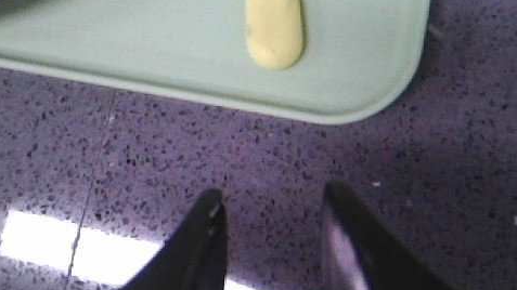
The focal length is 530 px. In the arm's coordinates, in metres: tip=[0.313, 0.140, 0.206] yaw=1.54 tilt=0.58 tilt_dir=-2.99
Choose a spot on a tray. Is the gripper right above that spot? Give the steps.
Tray: at (138, 12)
Spot straight below the gripper: (312, 211)
Gap right in the picture ≈ -0.068 m
Gap up in the picture ≈ 0.082 m
Picture right, in the arm's axes = (cos(yaw), sin(yaw)) = (cos(1.54), sin(1.54)) = (0.031, 1.000)
Picture up, in the arm's axes = (-sin(yaw), cos(yaw)) = (-1.000, 0.031)
Move = gap right × picture right + gap up × picture up = -0.068 × (0.031, 1.000) + 0.082 × (-1.000, 0.031) = (-0.084, -0.065) m
Goal = tip + move = (0.313, 0.140) + (-0.084, -0.065) = (0.229, 0.075) m
Length of the move = √((-0.084)² + (-0.065)²) = 0.106 m
Lined up (within 0.02 m)? 0.106 ≥ 0.02, so no
